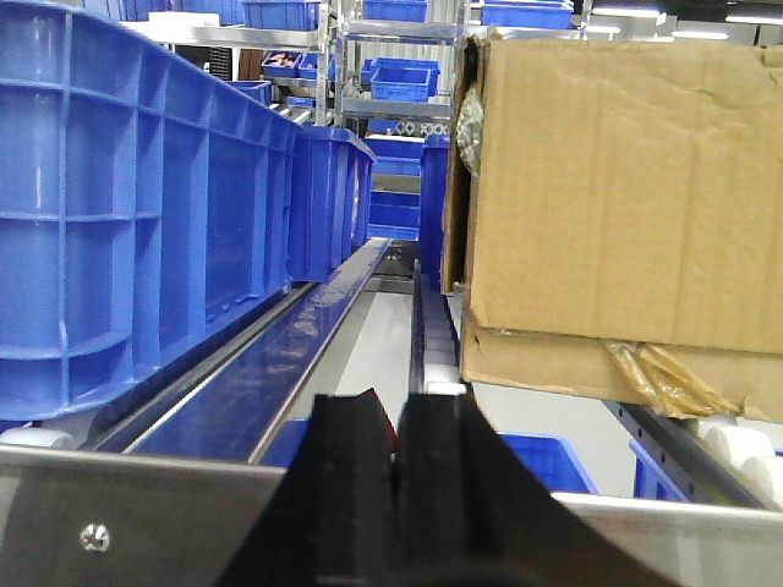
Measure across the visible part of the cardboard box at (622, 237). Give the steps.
Physical size ≈ 19.0 cm
Edges: (621, 400), (624, 41)
Size in the image = √((624 − 621)² + (400 − 41)²) = 359 px
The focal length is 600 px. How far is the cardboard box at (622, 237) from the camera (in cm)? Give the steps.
Distance from the camera = focal length × physical size ÷ size in the image = 600 × 19.0 ÷ 359 = 31.8 cm
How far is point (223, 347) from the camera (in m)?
0.399
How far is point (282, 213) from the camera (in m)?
0.578
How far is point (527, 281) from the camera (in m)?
0.328
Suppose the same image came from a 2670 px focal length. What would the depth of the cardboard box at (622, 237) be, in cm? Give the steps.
Distance from the camera = focal length × physical size ÷ size in the image = 2670 × 19.0 ÷ 359 = 141.3 cm
